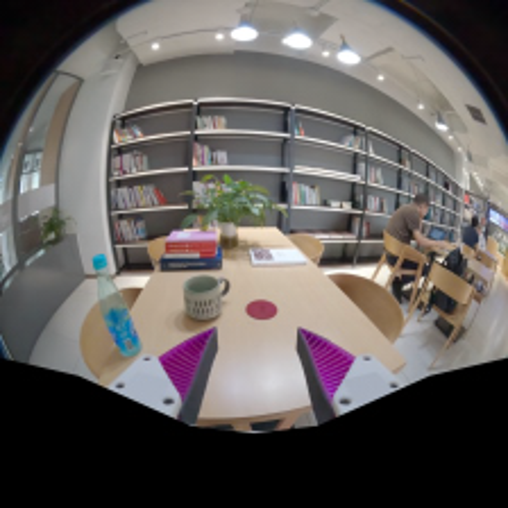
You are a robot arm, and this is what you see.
What would you say the width of the dark green mug is?
Around 9.0 centimeters.
checking depth order, the red round coaster or the potted plant nearer the camera?
The red round coaster.
Let me check the distance from the potted plant located at (x=227, y=205) to the wooden table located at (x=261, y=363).
Around 68.2 centimeters.
